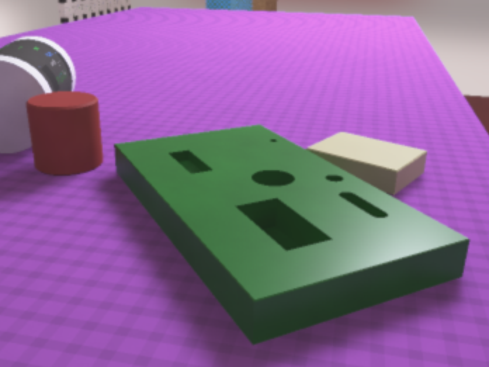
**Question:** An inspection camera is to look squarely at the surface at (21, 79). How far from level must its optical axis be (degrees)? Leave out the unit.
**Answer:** 1

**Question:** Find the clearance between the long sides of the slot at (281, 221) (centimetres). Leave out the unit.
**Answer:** 2.4

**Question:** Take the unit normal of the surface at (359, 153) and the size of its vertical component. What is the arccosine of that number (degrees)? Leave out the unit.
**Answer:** 2

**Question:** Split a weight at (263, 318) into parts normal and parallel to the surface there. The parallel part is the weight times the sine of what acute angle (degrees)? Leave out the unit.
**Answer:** 90

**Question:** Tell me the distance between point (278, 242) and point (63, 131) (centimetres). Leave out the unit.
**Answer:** 16.0

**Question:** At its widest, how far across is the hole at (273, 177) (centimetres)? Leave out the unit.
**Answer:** 2.4

